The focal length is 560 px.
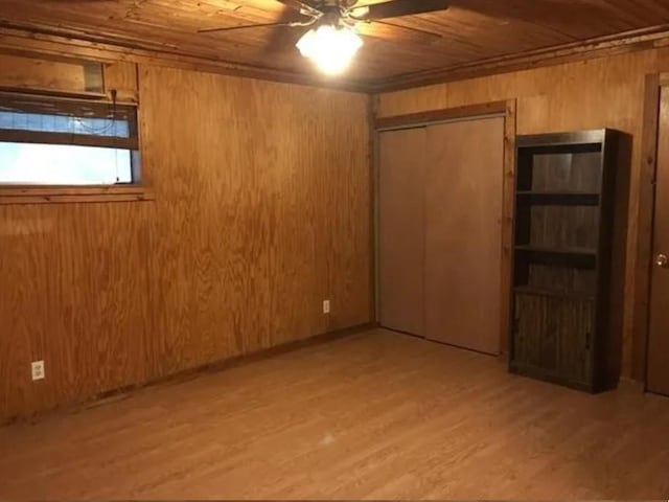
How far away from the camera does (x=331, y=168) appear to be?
492 cm

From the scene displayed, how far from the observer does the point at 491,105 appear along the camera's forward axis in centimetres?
431

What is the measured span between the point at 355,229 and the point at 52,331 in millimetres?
2684

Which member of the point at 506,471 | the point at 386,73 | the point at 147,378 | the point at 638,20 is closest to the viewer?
the point at 506,471

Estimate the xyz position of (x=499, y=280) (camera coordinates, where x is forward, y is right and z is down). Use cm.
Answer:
(441, 130, 23)

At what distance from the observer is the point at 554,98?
13.1 feet

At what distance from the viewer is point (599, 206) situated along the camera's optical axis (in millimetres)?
3590

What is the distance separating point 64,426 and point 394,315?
2.98 meters

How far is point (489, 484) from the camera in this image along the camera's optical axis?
8.50 feet

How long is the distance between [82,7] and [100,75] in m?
0.75

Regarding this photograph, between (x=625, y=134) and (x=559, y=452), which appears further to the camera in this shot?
(x=625, y=134)

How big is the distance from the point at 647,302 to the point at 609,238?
473mm

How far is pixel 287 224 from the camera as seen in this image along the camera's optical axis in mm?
4625

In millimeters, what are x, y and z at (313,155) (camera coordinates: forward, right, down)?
(4750, -182, -811)

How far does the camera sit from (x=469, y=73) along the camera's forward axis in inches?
174

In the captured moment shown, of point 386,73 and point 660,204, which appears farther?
point 386,73

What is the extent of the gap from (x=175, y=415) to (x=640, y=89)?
3.58m

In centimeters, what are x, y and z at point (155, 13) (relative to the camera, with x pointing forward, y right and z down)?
(296, -95, -126)

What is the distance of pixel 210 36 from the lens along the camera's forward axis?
3.42m

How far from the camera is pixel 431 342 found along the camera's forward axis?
4.91 m

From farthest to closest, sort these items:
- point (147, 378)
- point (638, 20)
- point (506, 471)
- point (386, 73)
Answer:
point (386, 73)
point (147, 378)
point (638, 20)
point (506, 471)

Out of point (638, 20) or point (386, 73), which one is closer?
point (638, 20)

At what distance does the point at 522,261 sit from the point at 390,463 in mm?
2024
